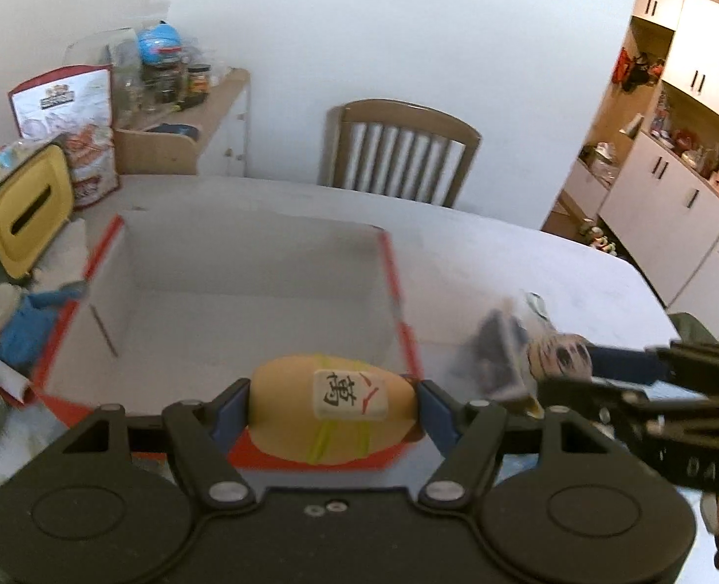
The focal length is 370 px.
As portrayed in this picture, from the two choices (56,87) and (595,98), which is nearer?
(56,87)

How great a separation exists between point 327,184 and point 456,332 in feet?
3.30

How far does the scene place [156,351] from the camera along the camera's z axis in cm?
33.6

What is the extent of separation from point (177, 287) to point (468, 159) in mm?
1008

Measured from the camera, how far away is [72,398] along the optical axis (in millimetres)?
220

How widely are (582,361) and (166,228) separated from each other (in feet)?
1.22

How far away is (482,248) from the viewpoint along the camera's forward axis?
589 mm

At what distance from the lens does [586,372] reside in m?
0.16

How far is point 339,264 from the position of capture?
396 mm

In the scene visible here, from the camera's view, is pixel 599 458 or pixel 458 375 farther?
pixel 458 375

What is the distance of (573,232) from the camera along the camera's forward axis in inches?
97.28

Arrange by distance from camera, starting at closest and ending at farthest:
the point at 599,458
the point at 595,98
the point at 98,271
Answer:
1. the point at 599,458
2. the point at 98,271
3. the point at 595,98

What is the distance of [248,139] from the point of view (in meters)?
1.15

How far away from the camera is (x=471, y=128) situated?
1.04 metres

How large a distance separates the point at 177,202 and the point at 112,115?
0.599 feet

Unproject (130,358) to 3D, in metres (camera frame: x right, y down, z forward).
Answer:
(-0.235, 0.068, 0.321)

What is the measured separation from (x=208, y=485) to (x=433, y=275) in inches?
18.80

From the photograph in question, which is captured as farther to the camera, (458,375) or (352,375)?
(458,375)

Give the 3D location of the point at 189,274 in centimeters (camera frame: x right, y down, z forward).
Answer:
(-18.9, -2.1, 38.0)

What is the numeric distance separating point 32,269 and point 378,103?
3.212ft

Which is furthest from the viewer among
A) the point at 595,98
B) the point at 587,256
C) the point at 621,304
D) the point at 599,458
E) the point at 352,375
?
the point at 595,98

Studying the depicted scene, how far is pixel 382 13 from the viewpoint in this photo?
883 millimetres

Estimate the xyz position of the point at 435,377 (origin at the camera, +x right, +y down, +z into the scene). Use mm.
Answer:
(85, 94, 393)
